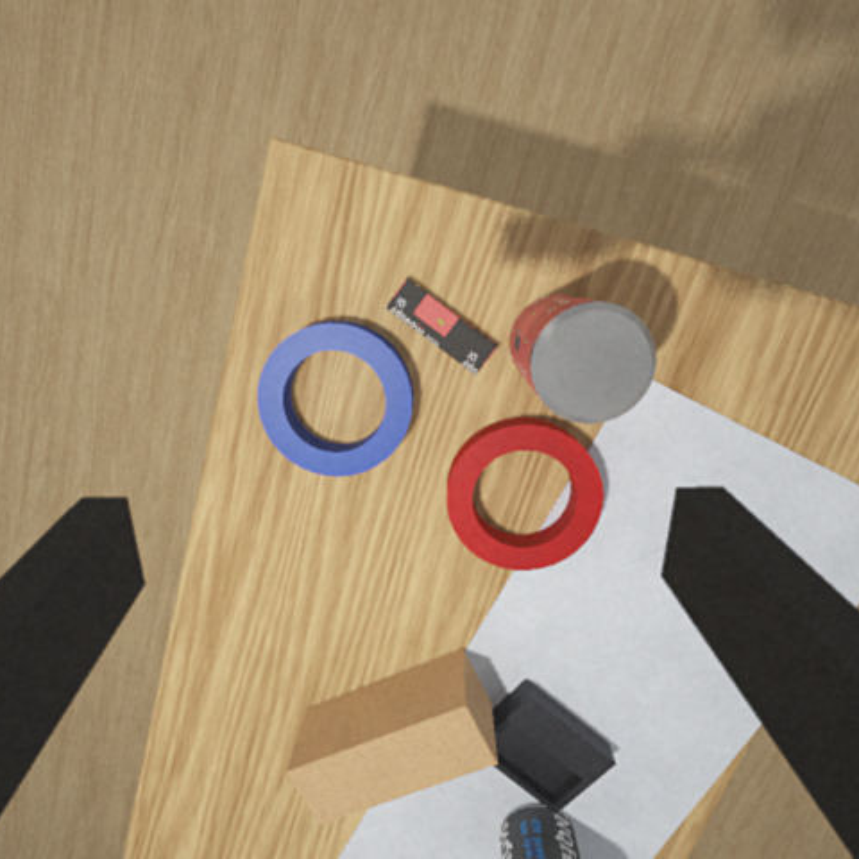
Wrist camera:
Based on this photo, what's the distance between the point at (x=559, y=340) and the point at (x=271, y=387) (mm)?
215 mm

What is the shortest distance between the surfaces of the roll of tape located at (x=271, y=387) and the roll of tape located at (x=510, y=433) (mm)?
43 mm

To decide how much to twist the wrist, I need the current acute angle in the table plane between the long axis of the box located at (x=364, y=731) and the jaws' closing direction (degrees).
26°

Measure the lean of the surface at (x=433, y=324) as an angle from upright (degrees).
90°

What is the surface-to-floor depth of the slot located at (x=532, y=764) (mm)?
11 mm

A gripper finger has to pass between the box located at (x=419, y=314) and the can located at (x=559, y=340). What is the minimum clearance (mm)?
8 mm

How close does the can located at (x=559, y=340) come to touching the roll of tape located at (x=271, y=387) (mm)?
75 mm

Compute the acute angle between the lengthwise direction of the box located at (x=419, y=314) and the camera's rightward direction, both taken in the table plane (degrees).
37°

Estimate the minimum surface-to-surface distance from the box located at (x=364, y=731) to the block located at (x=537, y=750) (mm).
7 mm

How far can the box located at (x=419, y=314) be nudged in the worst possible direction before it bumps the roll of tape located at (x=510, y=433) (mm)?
40 mm

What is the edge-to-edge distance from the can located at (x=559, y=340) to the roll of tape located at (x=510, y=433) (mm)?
26 mm

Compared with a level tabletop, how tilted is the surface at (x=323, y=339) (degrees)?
0°

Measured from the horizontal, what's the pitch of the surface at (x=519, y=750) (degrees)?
0°

